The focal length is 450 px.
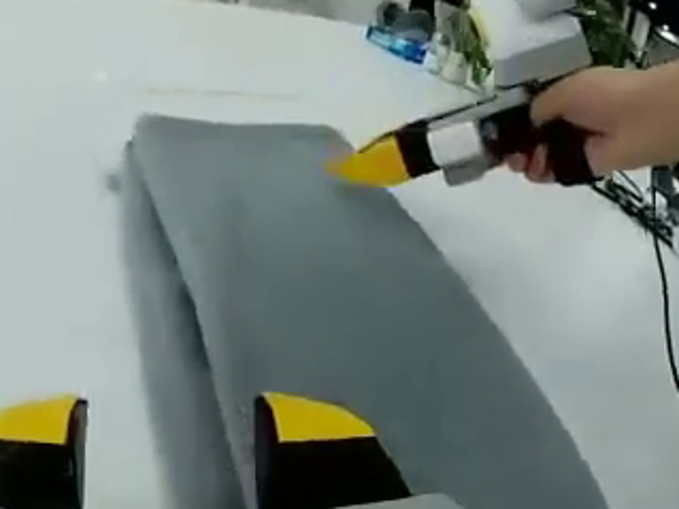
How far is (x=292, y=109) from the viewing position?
45.2cm

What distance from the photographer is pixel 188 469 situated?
5.65 inches

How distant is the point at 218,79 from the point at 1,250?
13.48 inches

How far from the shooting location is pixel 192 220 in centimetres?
23.5

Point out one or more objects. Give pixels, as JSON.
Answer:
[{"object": "grey towel", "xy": [354, 316]}]

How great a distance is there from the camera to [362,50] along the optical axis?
876mm

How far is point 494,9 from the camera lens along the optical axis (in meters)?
0.235

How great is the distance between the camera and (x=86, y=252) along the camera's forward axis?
0.201m

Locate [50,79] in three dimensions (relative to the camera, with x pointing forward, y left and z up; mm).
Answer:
(335, 265, 164)

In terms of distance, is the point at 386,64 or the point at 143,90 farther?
the point at 386,64

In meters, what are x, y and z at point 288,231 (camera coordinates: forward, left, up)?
(0.258, 0.029, 0.013)

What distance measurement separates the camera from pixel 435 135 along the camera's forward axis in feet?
0.878

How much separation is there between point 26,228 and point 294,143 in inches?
8.58

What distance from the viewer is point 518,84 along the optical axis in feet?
0.798

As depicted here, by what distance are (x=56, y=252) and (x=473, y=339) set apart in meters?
0.223

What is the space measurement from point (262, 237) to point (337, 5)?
3.154 metres

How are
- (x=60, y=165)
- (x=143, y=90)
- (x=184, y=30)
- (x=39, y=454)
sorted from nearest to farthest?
(x=39, y=454), (x=60, y=165), (x=143, y=90), (x=184, y=30)

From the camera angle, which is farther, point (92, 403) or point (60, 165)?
point (60, 165)
